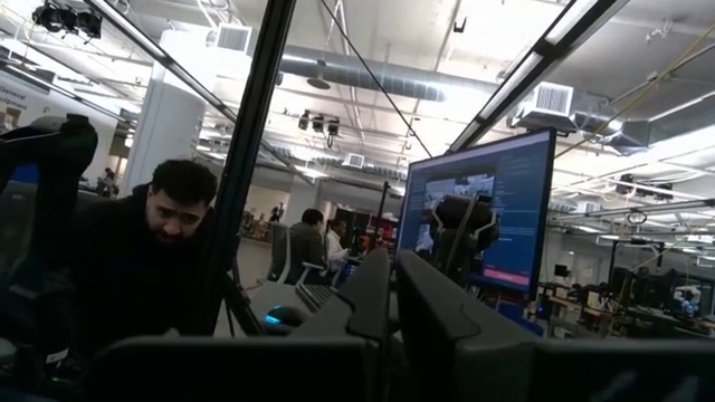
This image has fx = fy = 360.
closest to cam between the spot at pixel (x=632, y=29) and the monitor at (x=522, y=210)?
the monitor at (x=522, y=210)
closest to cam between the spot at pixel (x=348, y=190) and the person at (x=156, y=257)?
the person at (x=156, y=257)
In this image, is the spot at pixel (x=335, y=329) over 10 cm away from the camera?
no
